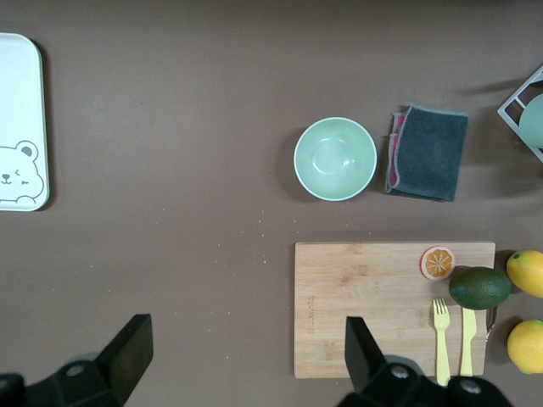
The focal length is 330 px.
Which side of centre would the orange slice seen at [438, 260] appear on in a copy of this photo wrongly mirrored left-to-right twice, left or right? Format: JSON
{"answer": "right"}

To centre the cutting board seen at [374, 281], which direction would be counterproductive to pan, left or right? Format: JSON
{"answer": "left"}

